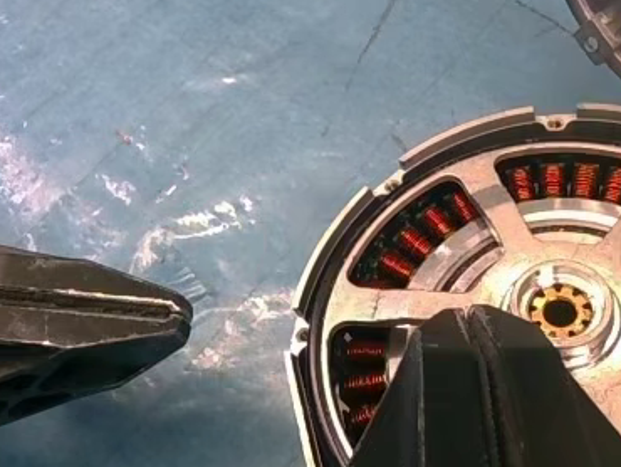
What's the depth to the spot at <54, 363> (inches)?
approximately 4.6 in
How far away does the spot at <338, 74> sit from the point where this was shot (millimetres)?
approximately 197 mm
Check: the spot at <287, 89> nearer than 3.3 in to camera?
no
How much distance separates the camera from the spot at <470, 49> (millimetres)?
approximately 187 mm
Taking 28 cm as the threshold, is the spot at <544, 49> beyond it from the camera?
no
